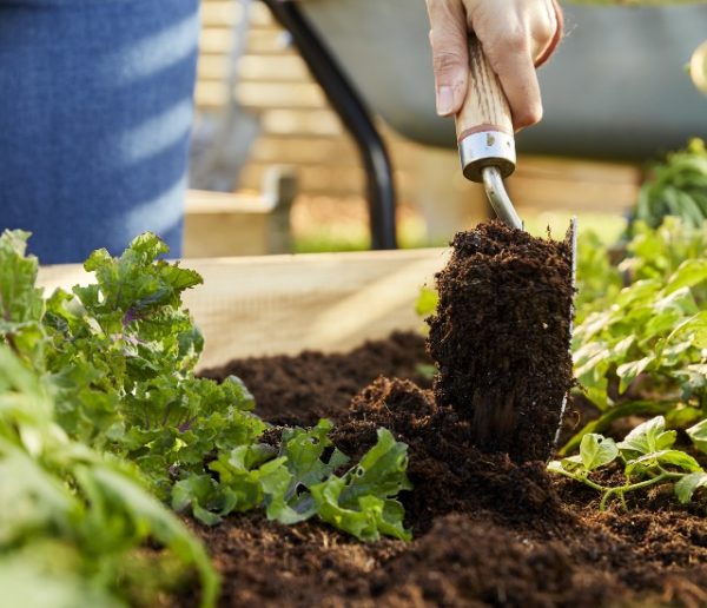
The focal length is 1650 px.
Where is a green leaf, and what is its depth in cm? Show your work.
Location: (368, 493)
Opposite edges: (341, 529), (403, 443)
Size in the image = sqrt((403 - 341)**2 + (529 - 443)**2) = 106 px
Real size ~ 5.9 cm
Distance = focal length * real size / size in the image = 1650 * 5.9 / 106 = 91.8 cm
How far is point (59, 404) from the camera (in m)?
0.814
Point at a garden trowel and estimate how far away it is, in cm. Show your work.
Location: (491, 169)
Opposite edges: (474, 38), (548, 455)
Size in the image = sqrt((548 - 474)**2 + (455 - 38)**2) = 424 px
Real size ~ 26.6 cm
Distance = focal length * real size / size in the image = 1650 * 26.6 / 424 = 103.5 cm
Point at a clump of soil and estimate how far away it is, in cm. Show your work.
Location: (506, 337)
Opposite edges: (499, 222), (515, 460)
Size in the image = sqrt((515 - 499)**2 + (460 - 222)**2) = 239 px
Real size ~ 14.4 cm
Distance = focal length * real size / size in the image = 1650 * 14.4 / 239 = 99.4 cm
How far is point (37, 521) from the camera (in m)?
0.703
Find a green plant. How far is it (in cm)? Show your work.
Location: (638, 462)
Opposite edges: (548, 467), (704, 450)
Size in the image = sqrt((704 - 548)**2 + (467 - 450)**2) = 157 px
Real size ~ 9.7 cm
Distance = focal length * real size / size in the image = 1650 * 9.7 / 157 = 101.9 cm
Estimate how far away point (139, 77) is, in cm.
141.4
